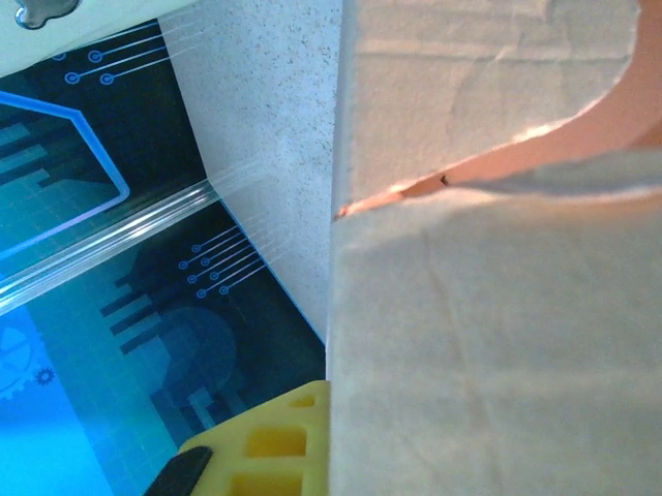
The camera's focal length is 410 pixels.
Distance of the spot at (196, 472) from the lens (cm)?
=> 5.7 cm
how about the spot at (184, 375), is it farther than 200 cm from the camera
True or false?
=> false
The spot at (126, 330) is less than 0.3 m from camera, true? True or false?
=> false
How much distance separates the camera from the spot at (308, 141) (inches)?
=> 12.7 in
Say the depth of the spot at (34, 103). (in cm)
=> 53.6 cm
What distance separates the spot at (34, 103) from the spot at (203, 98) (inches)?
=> 9.0 in
